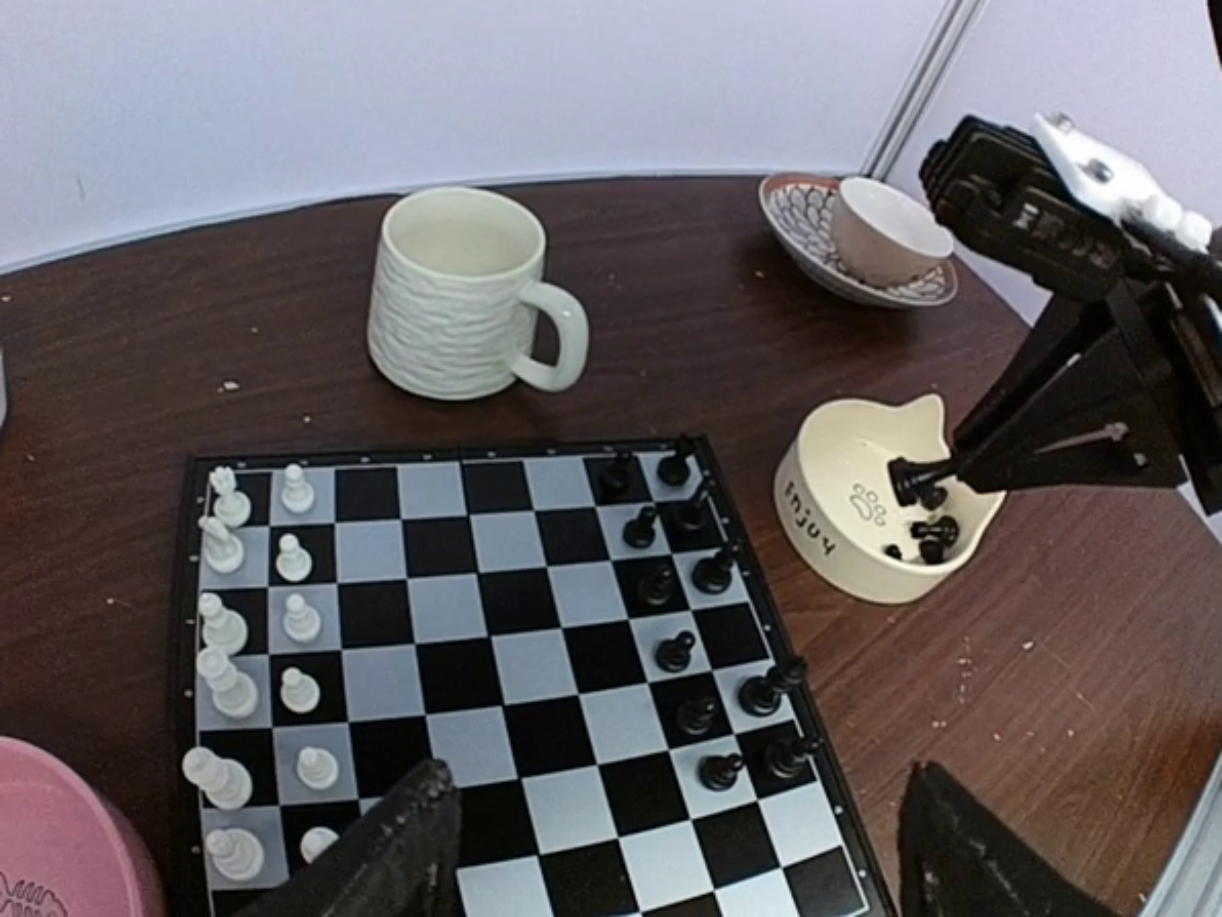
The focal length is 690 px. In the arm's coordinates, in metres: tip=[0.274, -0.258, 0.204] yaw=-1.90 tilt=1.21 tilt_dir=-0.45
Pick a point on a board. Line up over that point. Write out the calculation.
Board: pixel (489, 639)
Going straight down, the gripper lands at: (540, 902)
Error right in the image ≈ -0.032 m
Error up in the image ≈ 0.107 m
Image right, in the arm's axes = (cos(yaw), sin(yaw)) = (cos(-1.90), sin(-1.90)) = (-0.323, -0.946)
Image up, in the arm's axes = (-sin(yaw), cos(yaw)) = (0.946, -0.323)
Move = error right * image right + error up * image up = -0.032 * (-0.323, -0.946) + 0.107 * (0.946, -0.323) = (0.112, -0.004) m
Goal = tip + move = (0.274, -0.258) + (0.112, -0.004) = (0.386, -0.262) m
Distance to move = sqrt(0.112^2 + (-0.004)^2) = 0.112 m
Lined up already (within 0.02 m)? 0.112 >= 0.02, so no
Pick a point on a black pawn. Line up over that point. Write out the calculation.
Black pawn: pixel (671, 651)
Going straight down, the gripper lands at: (540, 902)
Error right in the image ≈ 0.047 m
Error up in the image ≈ 0.112 m
Image right, in the arm's axes = (cos(yaw), sin(yaw)) = (cos(-1.90), sin(-1.90)) = (-0.323, -0.946)
Image up, in the arm's axes = (-sin(yaw), cos(yaw)) = (0.946, -0.323)
Move = error right * image right + error up * image up = 0.047 * (-0.323, -0.946) + 0.112 * (0.946, -0.323) = (0.091, -0.081) m
Goal = tip + move = (0.274, -0.258) + (0.091, -0.081) = (0.365, -0.339) m
Distance to move = sqrt(0.091^2 + (-0.081)^2) = 0.122 m
Lined up already (within 0.02 m)? 0.122 >= 0.02, so no
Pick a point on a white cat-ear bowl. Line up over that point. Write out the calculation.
White cat-ear bowl: pixel (845, 556)
Going straight down, the gripper lands at: (540, 902)
Error right in the image ≈ 0.143 m
Error up in the image ≈ 0.180 m
Image right, in the arm's axes = (cos(yaw), sin(yaw)) = (cos(-1.90), sin(-1.90)) = (-0.323, -0.946)
Image up, in the arm's axes = (-sin(yaw), cos(yaw)) = (0.946, -0.323)
Move = error right * image right + error up * image up = 0.143 * (-0.323, -0.946) + 0.180 * (0.946, -0.323) = (0.124, -0.193) m
Goal = tip + move = (0.274, -0.258) + (0.124, -0.193) = (0.398, -0.451) m
Distance to move = sqrt(0.124^2 + (-0.193)^2) = 0.229 m
Lined up already (within 0.02 m)? 0.229 >= 0.02, so no
